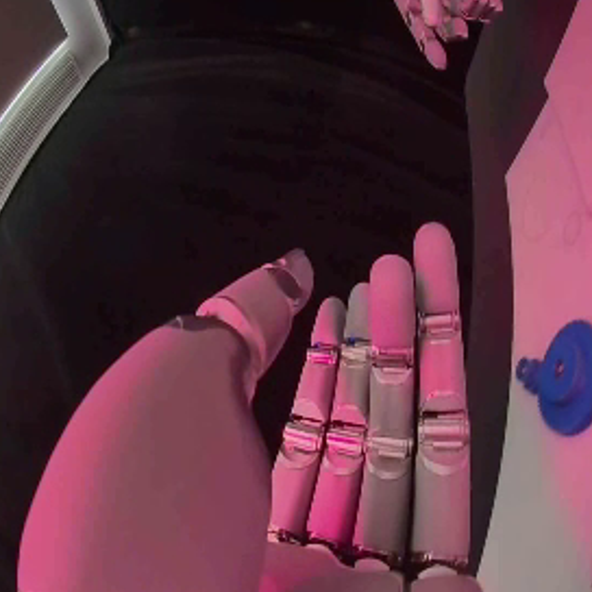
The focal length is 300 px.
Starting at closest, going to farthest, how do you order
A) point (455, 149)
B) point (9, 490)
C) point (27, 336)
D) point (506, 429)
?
point (506, 429), point (9, 490), point (27, 336), point (455, 149)

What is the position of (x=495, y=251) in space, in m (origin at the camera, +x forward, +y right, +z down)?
(0.326, 0.243, -0.053)

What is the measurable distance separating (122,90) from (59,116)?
15.81 inches

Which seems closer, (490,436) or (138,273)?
(490,436)

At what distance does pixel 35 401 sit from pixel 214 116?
876 millimetres

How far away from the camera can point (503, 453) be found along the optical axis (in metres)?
0.215

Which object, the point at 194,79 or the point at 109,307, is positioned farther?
the point at 194,79

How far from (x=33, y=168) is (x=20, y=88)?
1.136 ft

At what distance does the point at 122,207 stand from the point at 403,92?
0.968 m

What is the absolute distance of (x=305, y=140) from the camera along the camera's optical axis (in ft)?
2.770

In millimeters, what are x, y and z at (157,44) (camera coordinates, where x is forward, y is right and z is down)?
(1183, -605, -1012)

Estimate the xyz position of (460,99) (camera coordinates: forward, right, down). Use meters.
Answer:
(0.971, 0.619, -0.603)

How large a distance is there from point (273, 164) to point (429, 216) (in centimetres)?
42.6

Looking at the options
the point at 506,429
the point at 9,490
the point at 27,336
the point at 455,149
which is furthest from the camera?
the point at 455,149

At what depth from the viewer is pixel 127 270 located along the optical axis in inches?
27.58

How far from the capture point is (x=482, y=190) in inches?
15.16

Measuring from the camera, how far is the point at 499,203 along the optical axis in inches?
13.29

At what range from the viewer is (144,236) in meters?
0.738

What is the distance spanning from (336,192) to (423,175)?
26.2 centimetres

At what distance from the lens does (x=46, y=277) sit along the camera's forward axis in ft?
2.327

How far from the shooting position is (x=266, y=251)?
0.700 m

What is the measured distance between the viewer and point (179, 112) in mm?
934

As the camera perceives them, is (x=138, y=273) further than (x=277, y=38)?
No
